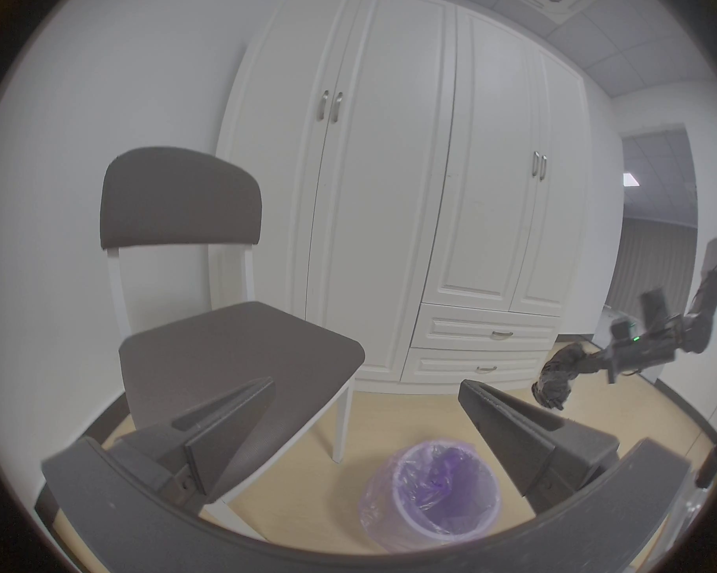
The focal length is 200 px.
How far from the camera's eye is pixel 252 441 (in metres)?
0.176

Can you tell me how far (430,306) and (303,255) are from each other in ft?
1.557

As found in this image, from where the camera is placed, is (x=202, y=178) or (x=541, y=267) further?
(x=541, y=267)

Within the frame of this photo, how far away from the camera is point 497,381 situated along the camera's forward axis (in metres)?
0.821

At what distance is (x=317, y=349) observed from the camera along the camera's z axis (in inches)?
14.53

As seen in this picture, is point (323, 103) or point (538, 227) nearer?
point (323, 103)

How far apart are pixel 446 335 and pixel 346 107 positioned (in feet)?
2.898

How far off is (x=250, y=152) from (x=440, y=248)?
716mm

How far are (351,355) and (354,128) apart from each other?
647 mm

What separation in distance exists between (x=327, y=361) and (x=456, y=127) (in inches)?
31.00

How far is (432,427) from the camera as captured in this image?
2.171 feet

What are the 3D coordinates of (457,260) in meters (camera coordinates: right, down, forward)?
(0.342, -0.089, 0.659)

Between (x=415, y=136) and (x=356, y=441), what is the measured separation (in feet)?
3.368

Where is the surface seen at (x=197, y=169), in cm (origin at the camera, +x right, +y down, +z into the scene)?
(-34.9, -25.1, 33.1)

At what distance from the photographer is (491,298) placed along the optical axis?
696 millimetres

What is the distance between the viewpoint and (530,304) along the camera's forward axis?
0.705m

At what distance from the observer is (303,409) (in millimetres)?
236

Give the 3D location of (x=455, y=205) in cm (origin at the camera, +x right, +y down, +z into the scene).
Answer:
(32.2, -27.0, 60.4)

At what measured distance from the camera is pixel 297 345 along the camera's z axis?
1.214 ft

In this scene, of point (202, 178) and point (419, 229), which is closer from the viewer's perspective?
point (202, 178)

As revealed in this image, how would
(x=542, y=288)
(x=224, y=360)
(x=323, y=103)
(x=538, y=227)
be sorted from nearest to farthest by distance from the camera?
(x=224, y=360), (x=323, y=103), (x=538, y=227), (x=542, y=288)

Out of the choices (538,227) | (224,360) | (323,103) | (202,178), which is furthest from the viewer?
(538,227)

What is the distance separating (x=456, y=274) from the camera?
2.204 feet
